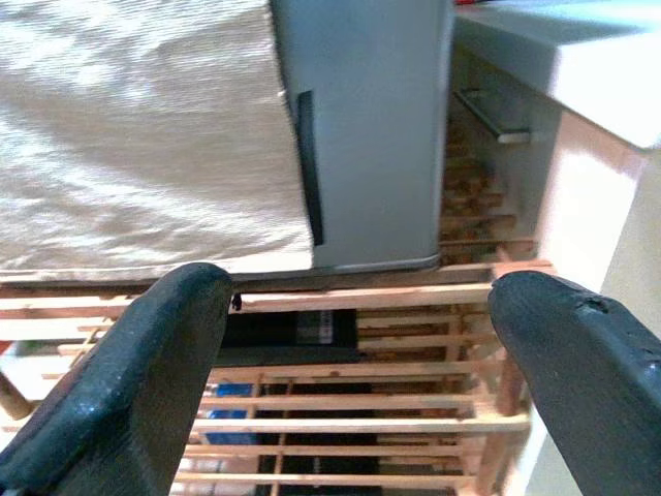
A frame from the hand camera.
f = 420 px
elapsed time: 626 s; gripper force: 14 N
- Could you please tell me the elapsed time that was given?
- The elapsed time given is 626 s.
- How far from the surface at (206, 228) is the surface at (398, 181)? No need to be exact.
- Approx. 14 centimetres
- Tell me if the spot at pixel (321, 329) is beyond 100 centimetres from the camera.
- No
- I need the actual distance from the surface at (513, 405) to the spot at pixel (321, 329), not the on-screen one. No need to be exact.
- Approx. 21 centimetres
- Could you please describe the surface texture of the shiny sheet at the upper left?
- It has a crinkled, woven-looking texture with shiny highlights.
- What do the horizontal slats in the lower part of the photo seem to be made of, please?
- They seem to be wood.
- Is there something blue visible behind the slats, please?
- Yes, there is.
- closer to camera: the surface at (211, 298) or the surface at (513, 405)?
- The surface at (211, 298)
